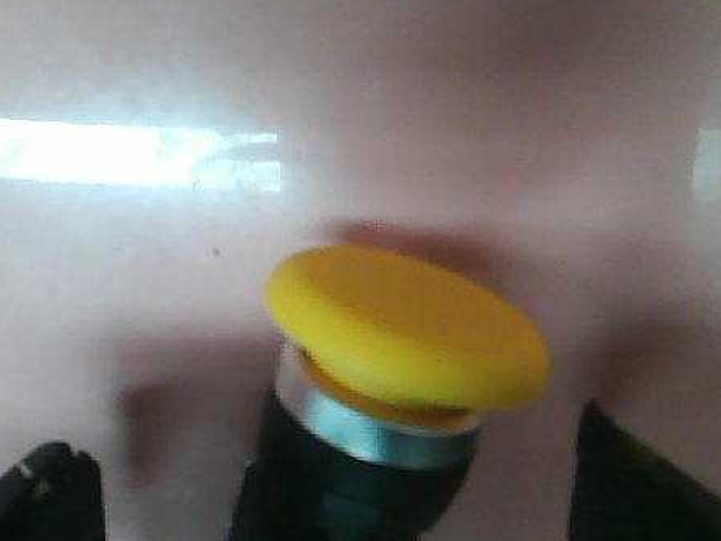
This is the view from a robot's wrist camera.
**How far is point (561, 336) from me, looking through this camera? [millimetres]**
136 millimetres

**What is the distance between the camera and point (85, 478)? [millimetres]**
107 millimetres

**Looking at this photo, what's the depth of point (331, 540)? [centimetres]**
10.3 centimetres

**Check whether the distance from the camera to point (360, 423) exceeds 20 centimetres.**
no

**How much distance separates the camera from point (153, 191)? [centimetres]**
12.9 centimetres

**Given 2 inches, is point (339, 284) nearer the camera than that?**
no

